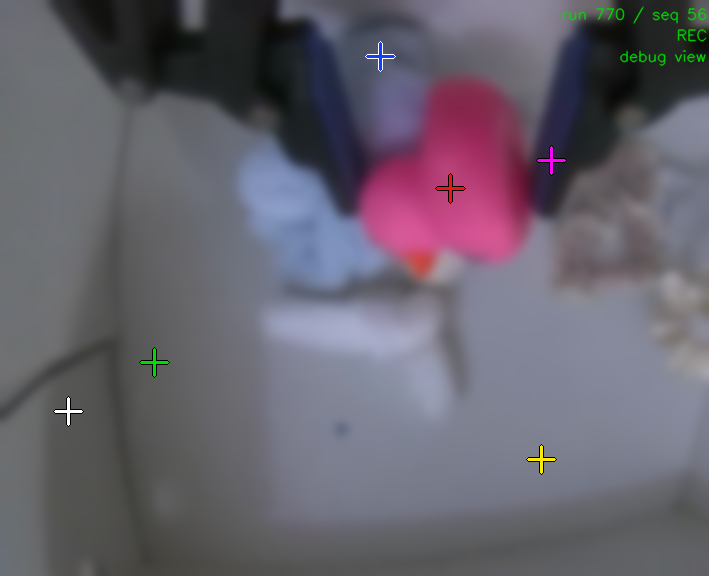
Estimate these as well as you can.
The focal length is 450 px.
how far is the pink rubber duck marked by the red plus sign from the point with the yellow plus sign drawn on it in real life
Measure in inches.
Around 6.5 in.
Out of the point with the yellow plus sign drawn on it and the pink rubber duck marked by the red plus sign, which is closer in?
The pink rubber duck marked by the red plus sign.
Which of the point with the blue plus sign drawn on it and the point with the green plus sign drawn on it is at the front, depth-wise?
The point with the blue plus sign drawn on it.
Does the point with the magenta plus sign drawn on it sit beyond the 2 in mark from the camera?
Yes.
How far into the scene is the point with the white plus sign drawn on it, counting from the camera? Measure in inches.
Around 5.0 in.
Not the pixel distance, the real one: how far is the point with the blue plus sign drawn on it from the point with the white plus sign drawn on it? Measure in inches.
Around 5.8 in.
